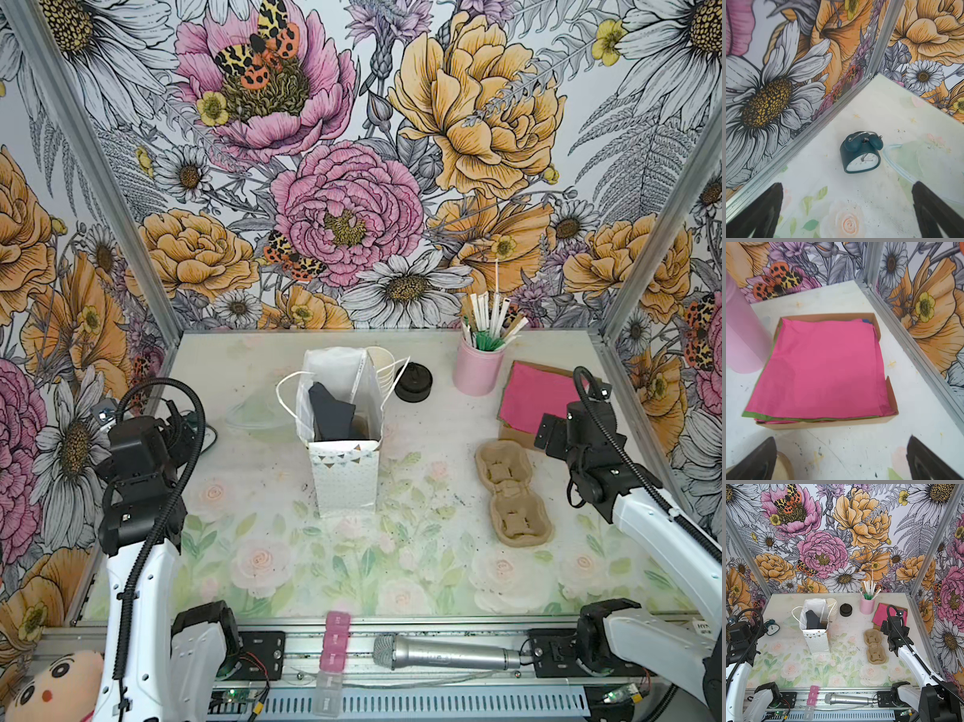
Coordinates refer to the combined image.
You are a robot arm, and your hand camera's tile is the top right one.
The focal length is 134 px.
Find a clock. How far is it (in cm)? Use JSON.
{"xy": [860, 152], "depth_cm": 28.1}
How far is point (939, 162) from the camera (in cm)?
37.8
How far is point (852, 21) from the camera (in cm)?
30.0
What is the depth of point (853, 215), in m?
0.272
